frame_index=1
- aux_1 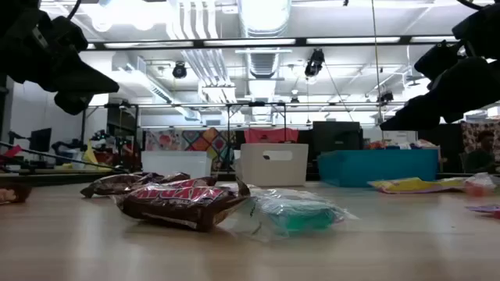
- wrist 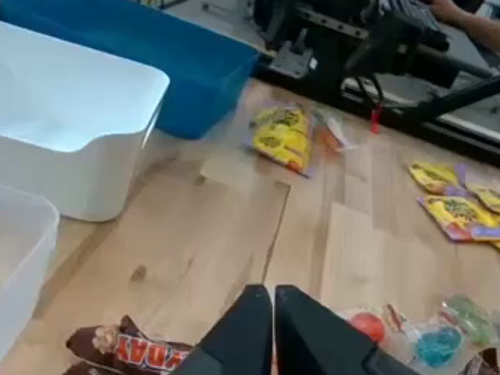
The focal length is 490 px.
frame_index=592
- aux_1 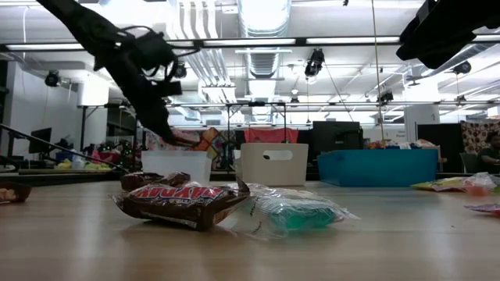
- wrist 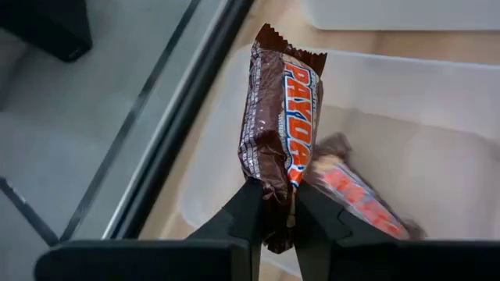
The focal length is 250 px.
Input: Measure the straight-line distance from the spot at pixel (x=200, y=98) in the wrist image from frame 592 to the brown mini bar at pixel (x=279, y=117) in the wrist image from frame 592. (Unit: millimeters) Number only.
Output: 170
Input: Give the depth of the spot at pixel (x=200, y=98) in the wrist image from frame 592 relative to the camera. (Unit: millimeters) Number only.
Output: 253
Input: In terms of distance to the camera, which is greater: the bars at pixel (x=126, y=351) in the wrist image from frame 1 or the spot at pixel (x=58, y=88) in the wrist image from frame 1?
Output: spot at pixel (x=58, y=88) in the wrist image from frame 1
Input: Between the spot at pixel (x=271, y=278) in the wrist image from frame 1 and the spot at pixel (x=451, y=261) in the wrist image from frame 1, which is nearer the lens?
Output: spot at pixel (x=271, y=278) in the wrist image from frame 1
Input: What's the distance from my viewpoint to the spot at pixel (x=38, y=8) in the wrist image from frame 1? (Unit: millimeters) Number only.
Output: 565
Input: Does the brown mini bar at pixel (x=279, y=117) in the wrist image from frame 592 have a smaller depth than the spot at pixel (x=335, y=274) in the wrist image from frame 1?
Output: Yes
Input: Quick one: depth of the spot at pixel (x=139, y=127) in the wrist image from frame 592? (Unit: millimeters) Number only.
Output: 1485
